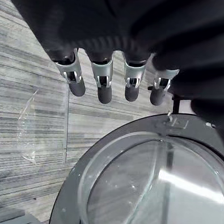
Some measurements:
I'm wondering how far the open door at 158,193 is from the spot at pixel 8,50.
It comes to 55.4 centimeters.

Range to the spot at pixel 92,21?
It's roughly 7.4 centimeters from the lens.

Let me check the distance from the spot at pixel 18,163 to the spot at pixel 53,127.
It's about 15.0 centimeters.

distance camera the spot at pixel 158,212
I'd say 17.5 centimeters.

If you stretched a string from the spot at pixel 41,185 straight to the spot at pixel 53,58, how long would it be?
My estimate is 59.3 centimeters.

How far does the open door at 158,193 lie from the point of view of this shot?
Approximately 18.3 centimeters.

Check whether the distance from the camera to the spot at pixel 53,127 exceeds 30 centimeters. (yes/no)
yes

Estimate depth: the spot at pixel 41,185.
Around 60.3 centimeters.

